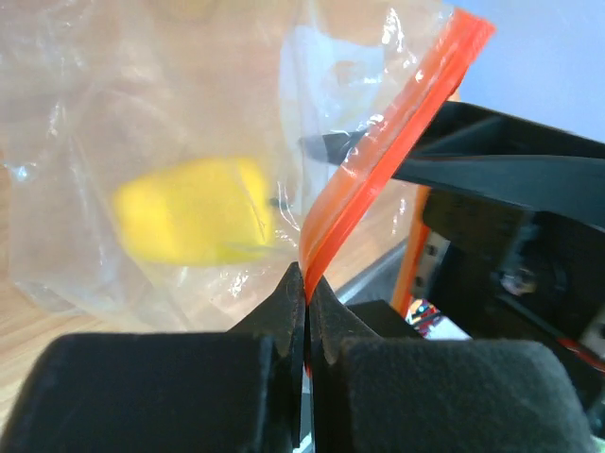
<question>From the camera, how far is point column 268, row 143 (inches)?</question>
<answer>around 14.9 inches</answer>
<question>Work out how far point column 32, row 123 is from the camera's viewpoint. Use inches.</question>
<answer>around 9.9 inches</answer>
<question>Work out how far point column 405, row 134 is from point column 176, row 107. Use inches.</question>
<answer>around 10.2 inches</answer>
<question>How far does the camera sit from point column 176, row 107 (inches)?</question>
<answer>around 12.4 inches</answer>
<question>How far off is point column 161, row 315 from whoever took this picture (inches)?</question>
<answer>around 12.3 inches</answer>
